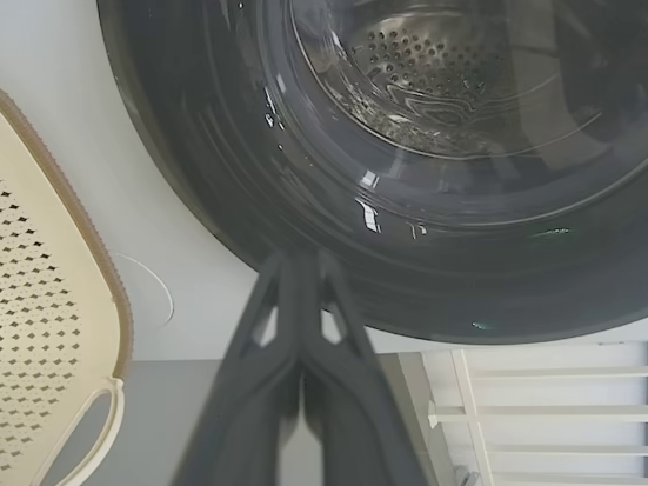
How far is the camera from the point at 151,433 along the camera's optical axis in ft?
2.321

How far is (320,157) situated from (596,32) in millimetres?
198

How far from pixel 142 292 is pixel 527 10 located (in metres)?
0.422

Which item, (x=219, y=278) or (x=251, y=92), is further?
(x=219, y=278)

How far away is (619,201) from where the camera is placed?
0.387 metres

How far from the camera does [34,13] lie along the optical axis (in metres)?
0.397

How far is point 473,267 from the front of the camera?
1.411ft

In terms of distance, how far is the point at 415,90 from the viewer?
1.300 ft

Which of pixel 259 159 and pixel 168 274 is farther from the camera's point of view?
pixel 168 274

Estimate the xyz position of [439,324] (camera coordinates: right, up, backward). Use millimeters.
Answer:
(86, -60, -448)

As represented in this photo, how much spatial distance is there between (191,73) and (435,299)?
23.7cm

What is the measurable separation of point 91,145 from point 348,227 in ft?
0.731

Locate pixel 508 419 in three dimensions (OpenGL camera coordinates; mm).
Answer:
(490, -465, -1628)

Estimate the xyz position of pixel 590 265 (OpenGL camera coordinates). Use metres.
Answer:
(0.183, -0.015, -0.405)

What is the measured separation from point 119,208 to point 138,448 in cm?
31.7

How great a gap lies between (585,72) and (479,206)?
11.8 cm

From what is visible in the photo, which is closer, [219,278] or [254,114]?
[254,114]

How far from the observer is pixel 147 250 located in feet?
1.743

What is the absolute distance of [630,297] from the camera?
405 millimetres

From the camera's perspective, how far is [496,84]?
38.3cm

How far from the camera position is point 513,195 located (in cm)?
41.9
